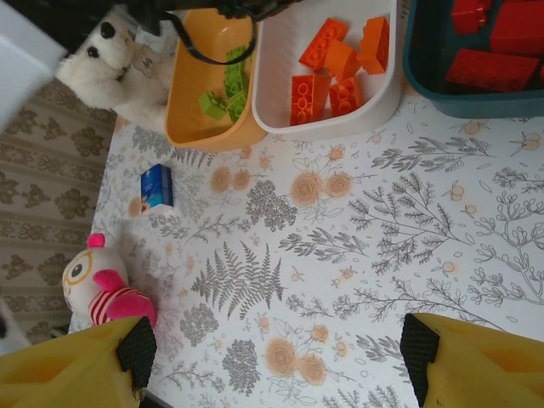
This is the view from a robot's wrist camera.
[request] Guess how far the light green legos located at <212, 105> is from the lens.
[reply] around 48.2 cm
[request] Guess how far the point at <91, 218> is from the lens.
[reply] around 74.7 cm
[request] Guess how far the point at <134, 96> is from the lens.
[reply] around 51.0 cm
